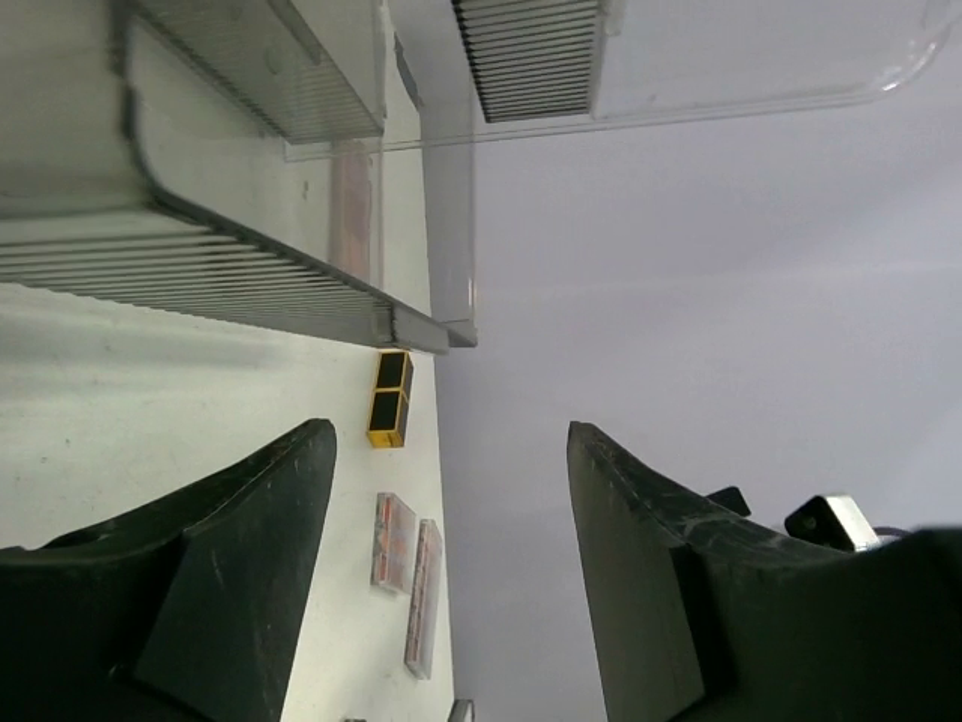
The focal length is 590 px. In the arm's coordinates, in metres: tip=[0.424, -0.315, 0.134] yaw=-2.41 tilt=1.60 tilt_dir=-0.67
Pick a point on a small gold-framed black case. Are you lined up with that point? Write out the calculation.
Small gold-framed black case: pixel (393, 399)
Going straight down, the gripper lands at: (62, 472)
Offset right in the picture ~ 0.181 m
Offset up in the picture ~ 0.212 m
Picture right, in the arm's axes = (cos(yaw), sin(yaw)) = (cos(-2.41), sin(-2.41)) = (-0.744, -0.668)
Picture up, in the arm's axes = (-sin(yaw), cos(yaw)) = (0.668, -0.744)
Move = offset right * picture right + offset up * picture up = 0.181 * (-0.744, -0.668) + 0.212 * (0.668, -0.744) = (0.007, -0.279) m
New position = tip + move = (0.424, -0.315) + (0.007, -0.279) = (0.431, -0.594) m
Length of the move = sqrt(0.007**2 + (-0.279)**2) = 0.279 m
Lined up (within 0.02 m)? 0.279 >= 0.02, so no
